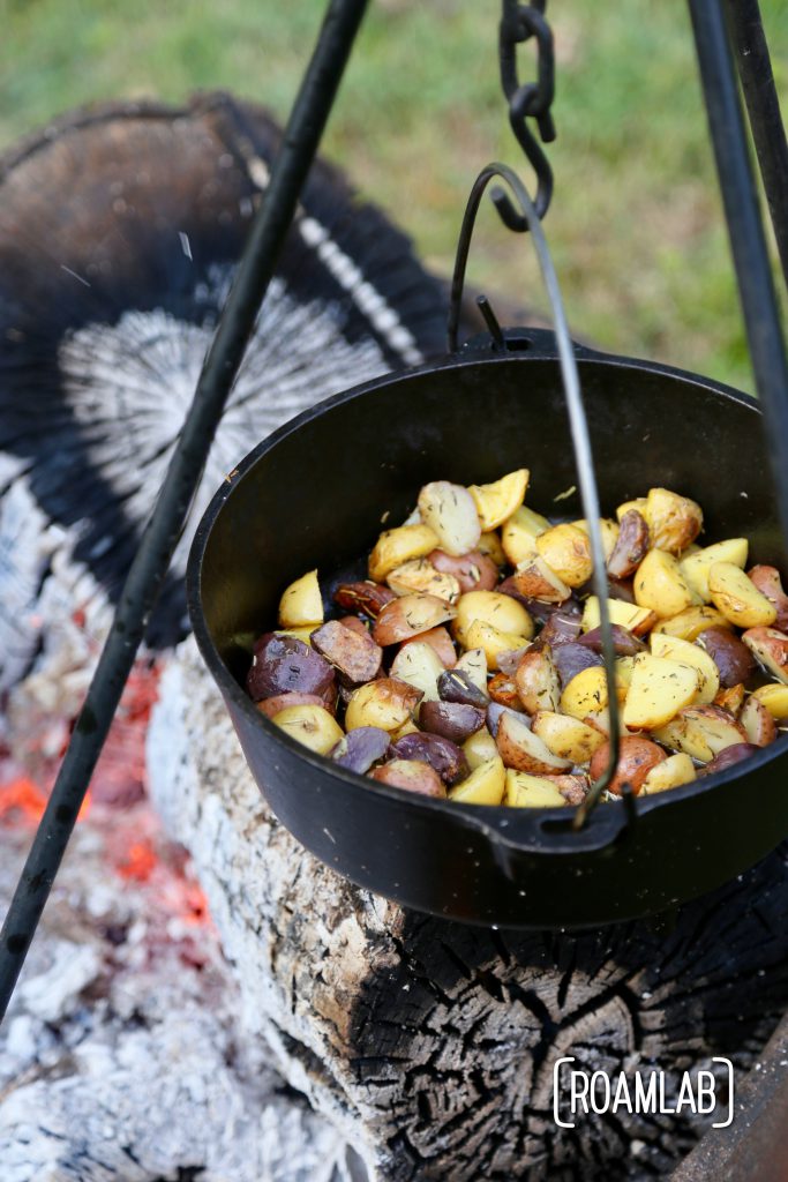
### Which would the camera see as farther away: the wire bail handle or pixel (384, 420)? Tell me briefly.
Pixel (384, 420), it's more distant.

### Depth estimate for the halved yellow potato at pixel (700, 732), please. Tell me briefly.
Approximately 0.826 meters.

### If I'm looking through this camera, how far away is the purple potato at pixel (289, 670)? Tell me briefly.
Approximately 0.859 meters.

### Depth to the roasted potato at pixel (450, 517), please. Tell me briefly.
It's 0.945 meters away.

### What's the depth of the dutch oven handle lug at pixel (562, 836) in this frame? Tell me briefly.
It's about 0.686 meters away.

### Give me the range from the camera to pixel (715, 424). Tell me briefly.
The depth is 0.920 meters.

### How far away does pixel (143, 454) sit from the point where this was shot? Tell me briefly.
It's about 1.196 meters away.

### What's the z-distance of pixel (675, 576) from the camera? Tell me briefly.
Its depth is about 0.918 meters.

